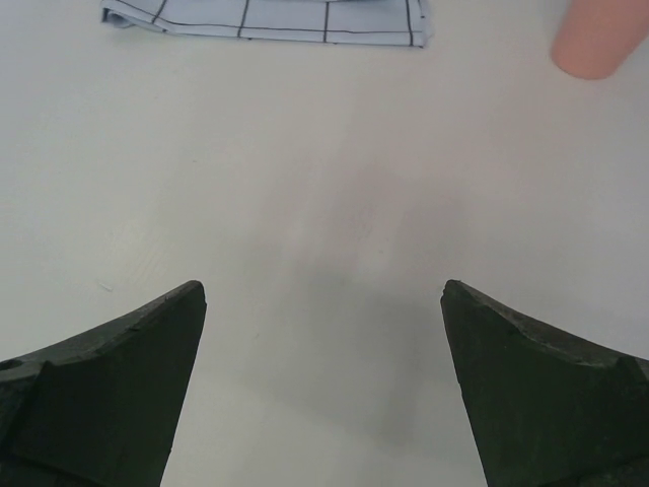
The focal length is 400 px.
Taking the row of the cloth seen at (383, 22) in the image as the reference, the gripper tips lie below it.
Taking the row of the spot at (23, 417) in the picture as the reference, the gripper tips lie above it.
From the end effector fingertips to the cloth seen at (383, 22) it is 34.3 cm.
